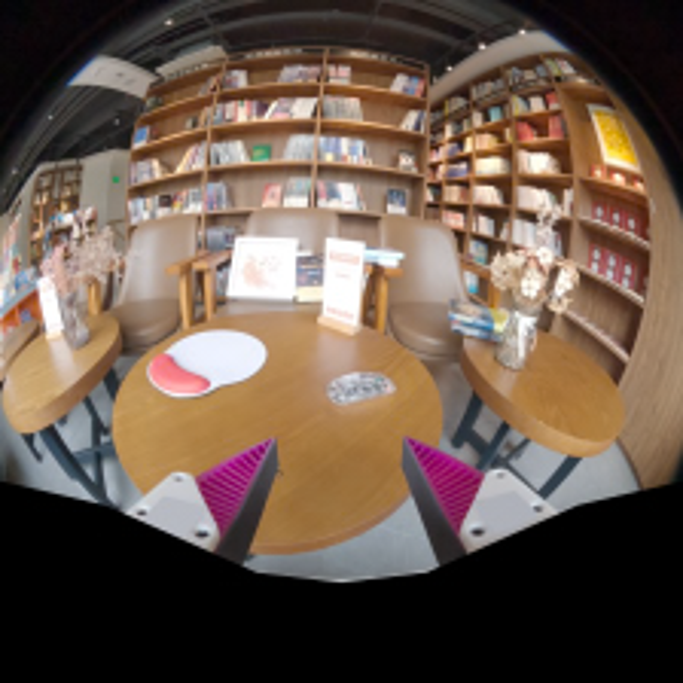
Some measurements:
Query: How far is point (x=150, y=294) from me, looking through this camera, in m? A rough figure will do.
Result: 1.09 m
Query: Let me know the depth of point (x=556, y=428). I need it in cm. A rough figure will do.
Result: 36 cm
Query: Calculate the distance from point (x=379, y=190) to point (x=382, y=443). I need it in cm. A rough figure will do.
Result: 229 cm
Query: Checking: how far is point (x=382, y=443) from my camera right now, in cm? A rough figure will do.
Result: 35 cm
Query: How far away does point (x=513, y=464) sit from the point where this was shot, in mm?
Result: 855 mm
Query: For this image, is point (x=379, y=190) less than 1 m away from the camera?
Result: no
